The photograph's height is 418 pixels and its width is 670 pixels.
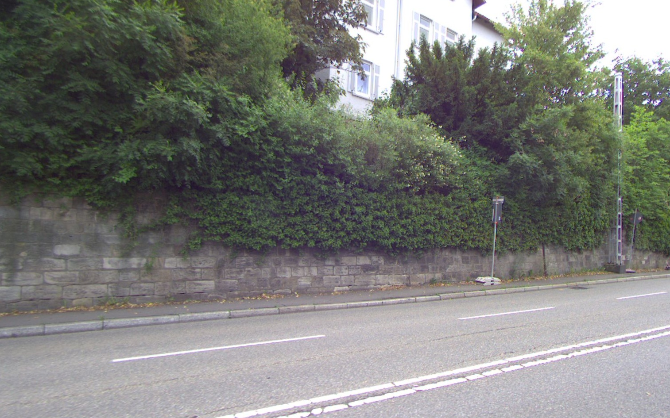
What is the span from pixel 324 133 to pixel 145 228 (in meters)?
4.95

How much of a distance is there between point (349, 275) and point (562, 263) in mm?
11088

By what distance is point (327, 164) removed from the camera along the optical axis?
11936 mm

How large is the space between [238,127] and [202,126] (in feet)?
2.60

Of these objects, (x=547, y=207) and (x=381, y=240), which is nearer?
(x=381, y=240)

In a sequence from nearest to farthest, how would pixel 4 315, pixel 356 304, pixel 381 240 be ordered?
pixel 4 315 < pixel 356 304 < pixel 381 240

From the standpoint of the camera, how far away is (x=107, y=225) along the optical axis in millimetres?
9756

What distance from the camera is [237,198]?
1085 centimetres

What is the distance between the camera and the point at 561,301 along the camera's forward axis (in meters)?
10.6

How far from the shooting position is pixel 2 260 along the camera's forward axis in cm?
879

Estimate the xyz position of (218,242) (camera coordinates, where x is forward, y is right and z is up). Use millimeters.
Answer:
(10879, -2866, -804)

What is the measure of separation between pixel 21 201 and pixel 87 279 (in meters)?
1.96

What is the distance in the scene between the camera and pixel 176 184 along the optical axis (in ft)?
32.8

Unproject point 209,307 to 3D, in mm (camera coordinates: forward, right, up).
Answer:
(9510, -2724, -2074)

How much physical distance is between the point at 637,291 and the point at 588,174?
8.44m

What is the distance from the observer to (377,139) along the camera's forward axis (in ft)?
40.5

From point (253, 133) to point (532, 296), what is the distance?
851 centimetres

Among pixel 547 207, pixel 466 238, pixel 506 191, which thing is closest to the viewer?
pixel 466 238

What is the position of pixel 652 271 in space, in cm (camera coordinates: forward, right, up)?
(2007, 1506, -284)

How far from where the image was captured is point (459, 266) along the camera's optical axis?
49.3 feet

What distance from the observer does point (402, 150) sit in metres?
12.9

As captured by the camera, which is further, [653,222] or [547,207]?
[653,222]

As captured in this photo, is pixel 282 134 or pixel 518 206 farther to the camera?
pixel 518 206
